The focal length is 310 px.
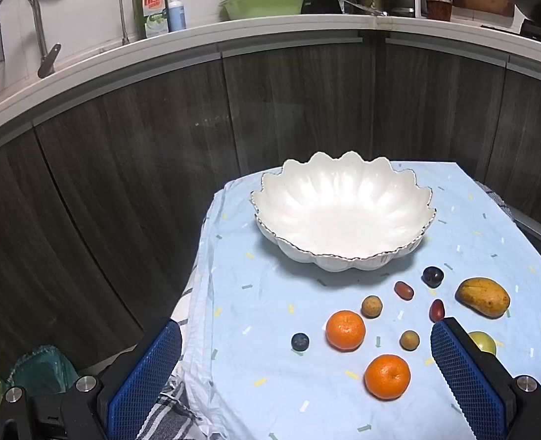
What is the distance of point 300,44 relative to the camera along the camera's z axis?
0.62 m

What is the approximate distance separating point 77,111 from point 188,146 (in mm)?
251

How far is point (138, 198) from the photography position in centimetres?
60.8

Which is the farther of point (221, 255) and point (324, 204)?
point (324, 204)

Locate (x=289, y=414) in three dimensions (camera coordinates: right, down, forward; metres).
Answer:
(0.014, 0.196, 0.262)

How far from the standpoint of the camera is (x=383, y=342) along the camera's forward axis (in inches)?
12.31

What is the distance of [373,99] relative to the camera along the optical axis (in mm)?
806

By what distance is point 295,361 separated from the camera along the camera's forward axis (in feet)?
1.03

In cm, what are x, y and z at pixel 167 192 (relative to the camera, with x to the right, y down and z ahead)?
(-22.6, -6.1, 63.9)

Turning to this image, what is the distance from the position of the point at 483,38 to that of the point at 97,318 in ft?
3.62

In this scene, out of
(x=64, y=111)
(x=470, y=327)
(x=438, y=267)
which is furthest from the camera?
(x=64, y=111)

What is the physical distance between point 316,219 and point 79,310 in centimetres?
61.8

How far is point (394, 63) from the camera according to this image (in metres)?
0.68

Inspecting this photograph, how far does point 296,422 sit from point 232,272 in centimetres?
23.3

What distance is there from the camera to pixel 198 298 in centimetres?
40.0

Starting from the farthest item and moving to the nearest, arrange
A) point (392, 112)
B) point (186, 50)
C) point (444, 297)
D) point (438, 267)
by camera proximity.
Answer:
1. point (392, 112)
2. point (186, 50)
3. point (438, 267)
4. point (444, 297)

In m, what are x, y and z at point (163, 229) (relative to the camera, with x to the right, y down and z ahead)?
(-0.248, 0.021, 0.675)

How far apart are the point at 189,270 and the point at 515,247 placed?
28.87 inches

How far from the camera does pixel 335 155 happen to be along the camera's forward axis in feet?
2.75

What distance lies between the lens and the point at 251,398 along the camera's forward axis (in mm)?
281

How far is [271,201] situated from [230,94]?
269mm

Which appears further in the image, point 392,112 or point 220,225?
point 392,112
